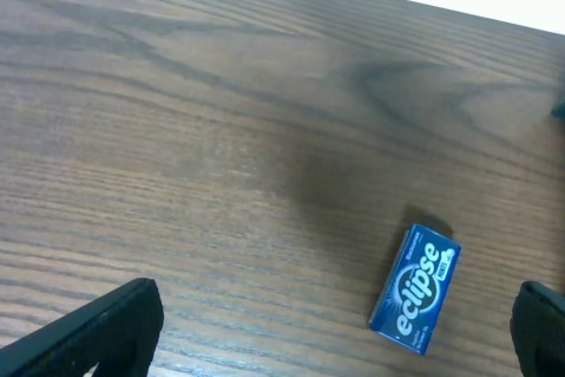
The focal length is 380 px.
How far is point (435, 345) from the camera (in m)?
0.267
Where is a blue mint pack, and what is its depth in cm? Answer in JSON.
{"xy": [411, 298], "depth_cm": 25.2}
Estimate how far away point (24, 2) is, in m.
0.314
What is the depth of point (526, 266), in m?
0.293
